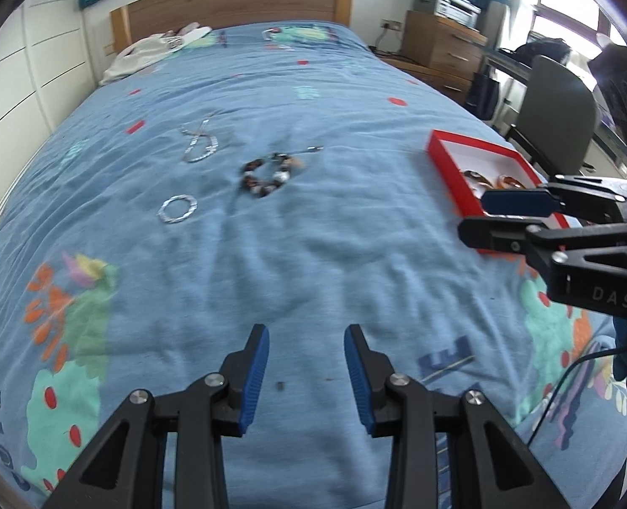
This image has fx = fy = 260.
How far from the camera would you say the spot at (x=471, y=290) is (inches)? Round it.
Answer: 8 in
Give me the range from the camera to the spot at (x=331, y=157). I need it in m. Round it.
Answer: 0.31 m
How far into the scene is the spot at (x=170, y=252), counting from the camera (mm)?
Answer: 220 mm
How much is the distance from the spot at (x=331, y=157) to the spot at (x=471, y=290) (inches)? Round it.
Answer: 9 in
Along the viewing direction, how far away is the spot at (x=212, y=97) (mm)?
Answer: 431 mm
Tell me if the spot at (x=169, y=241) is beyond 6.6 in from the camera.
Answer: Yes
